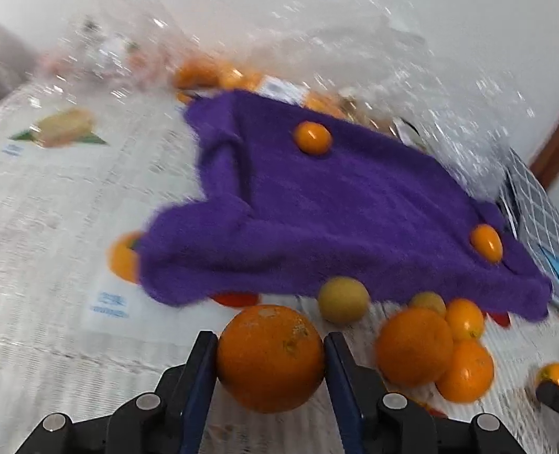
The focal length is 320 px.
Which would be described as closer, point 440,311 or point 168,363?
point 168,363

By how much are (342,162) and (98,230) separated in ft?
0.803

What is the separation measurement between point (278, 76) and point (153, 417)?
415 mm

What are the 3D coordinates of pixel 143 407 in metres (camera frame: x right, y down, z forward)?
(-0.035, 0.046, 0.068)

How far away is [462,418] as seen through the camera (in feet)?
0.483

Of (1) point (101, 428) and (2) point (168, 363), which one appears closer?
(1) point (101, 428)

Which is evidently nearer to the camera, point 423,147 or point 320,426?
point 320,426

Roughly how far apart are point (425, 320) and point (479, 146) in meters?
0.352

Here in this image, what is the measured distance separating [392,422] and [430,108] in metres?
0.439

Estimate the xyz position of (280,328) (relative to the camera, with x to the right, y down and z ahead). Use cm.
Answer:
(0.1, 3.4, 10.6)

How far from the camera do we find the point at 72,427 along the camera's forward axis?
5.9 centimetres

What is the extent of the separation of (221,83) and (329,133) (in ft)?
0.573

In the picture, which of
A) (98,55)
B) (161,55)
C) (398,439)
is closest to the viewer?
(398,439)

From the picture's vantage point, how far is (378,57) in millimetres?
414

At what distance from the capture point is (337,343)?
104 millimetres

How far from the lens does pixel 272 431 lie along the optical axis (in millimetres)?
115

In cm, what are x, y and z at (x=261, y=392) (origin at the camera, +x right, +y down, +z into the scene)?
(-0.6, 5.5, 9.7)

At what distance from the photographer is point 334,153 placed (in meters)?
0.338

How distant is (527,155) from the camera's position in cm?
59.6

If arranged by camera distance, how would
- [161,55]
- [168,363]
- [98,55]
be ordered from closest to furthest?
[168,363] → [98,55] → [161,55]

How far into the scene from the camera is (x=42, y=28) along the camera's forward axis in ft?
1.108

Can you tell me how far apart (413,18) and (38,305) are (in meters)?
0.573

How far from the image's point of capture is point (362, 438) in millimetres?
65
